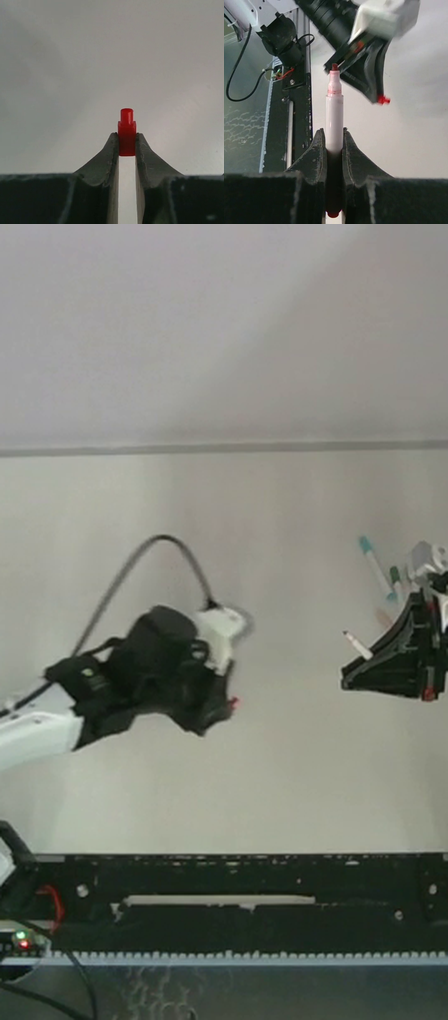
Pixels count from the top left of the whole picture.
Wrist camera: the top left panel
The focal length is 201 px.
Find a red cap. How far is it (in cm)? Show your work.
Location: (126, 132)
Endpoints: (127, 108), (127, 156)
Size in pixels = 156 - 108 = 48 px
Physical size ≈ 3.3 cm
Depth = focal length × physical size / size in pixels = 201 × 3.3 / 48 = 13.8 cm
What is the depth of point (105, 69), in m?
0.224
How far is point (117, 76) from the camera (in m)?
0.227
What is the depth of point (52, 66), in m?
0.212
